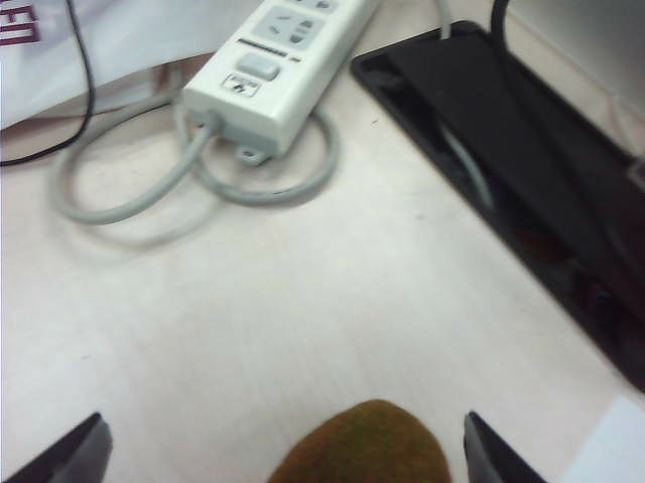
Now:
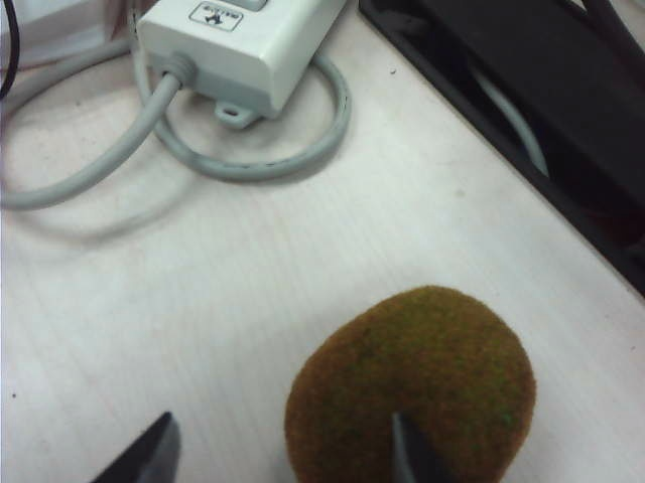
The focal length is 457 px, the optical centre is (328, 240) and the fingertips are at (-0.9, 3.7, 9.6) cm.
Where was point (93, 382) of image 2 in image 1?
[143, 350]
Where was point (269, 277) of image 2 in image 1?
[273, 278]
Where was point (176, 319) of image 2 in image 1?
[203, 308]
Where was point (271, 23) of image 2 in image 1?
[280, 91]
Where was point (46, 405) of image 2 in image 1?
[110, 364]
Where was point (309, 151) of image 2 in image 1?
[307, 183]
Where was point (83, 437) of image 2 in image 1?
[136, 387]
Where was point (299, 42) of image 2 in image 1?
[301, 103]
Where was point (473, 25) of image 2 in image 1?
[439, 85]
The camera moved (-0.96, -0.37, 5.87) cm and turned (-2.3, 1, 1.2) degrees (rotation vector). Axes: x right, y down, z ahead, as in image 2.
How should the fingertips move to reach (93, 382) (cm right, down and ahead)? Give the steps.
In image 1: (143, 350)
Lens distortion: small
Without the rotation = (143, 350) rotated by (2.3, -1, -1.2) degrees = (138, 335)
Shift in y = 335 − 382 = -47 px
Pixels from centre = 335 − 240 = 95 px
Depth = (focal length × move down − pixels from centre × move ahead) ÷ shift = (457 × (-0.37) − 95 × 5.87) ÷ (-47) = (-169.09 − 557.65) ÷ (-47) = -726.74 ÷ (-47) = 15.5 cm
Right of the camera = (x − centre x) × depth ÷ focal length = (93 − 328) × 15.5 ÷ 457 = -8.0 cm
Down from the camera = (y − centre y) × depth ÷ focal length = (382 − 240) × 15.5 ÷ 457 = 4.8 cm
Offset = (right, down, depth) − fingertips = (-8.0, 4.8, 15.5) − (-0.9, 3.7, 9.6) = (-7.1, 1.1, 5.9) cm
Between the fingers? no
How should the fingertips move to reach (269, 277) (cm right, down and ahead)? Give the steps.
In image 1: (273, 278)
Lens distortion: small
Without the rotation = (273, 278) rotated by (2.3, -1, -1.2) degrees = (266, 261)
Shift in y = 261 − 277 = -16 px
Pixels from centre = 261 − 240 = 21 px
Depth = (focal length × move down − pixels from centre × move ahead) ÷ shift = (457 × (-0.37) − 21 × 5.87) ÷ (-16) = (-169.09 − 123.27) ÷ (-16) = -292.36 ÷ (-16) = 18.3 cm
Right of the camera = (x − centre x) × depth ÷ focal length = (269 − 328) × 18.3 ÷ 457 = -2.4 cm
Down from the camera = (y − centre y) × depth ÷ focal length = (277 − 240) × 18.3 ÷ 457 = 1.5 cm
Offset = (right, down, depth) − fingertips = (-2.4, 1.5, 18.3) − (-0.9, 3.7, 9.6) = (-1.5, -2.2, 8.7) cm
Between the fingers? no
